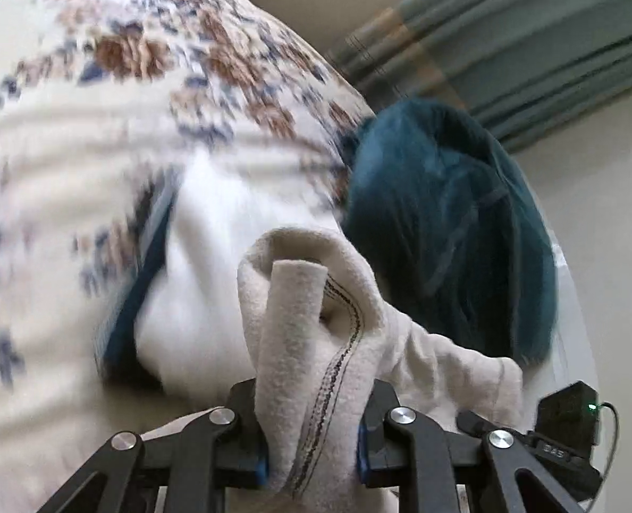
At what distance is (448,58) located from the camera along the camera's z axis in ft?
3.574

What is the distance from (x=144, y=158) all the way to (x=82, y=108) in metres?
0.142

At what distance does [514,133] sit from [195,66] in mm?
1430

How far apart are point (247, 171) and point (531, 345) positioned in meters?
0.851

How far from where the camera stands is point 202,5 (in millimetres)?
666

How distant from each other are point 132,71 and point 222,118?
211mm

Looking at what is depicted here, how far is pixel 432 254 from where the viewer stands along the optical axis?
69.9cm

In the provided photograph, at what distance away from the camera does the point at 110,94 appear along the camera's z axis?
0.413 meters

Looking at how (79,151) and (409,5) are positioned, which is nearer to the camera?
(79,151)

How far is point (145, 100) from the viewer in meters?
0.464

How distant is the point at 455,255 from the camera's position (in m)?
0.728

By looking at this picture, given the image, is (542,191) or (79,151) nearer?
(79,151)

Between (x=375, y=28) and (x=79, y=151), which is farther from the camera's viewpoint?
(x=375, y=28)

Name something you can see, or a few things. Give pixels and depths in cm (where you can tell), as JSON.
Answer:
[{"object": "teal cloth", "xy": [454, 225], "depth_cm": 73.9}, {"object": "floral blanket", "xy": [41, 130]}]

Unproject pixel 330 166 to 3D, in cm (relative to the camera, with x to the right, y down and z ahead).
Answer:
(3.6, -22.0, 77.2)

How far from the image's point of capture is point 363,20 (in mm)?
1064

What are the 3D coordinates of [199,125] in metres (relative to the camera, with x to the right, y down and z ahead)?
(-0.212, -0.243, 0.536)

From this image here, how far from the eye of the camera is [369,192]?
0.658 meters
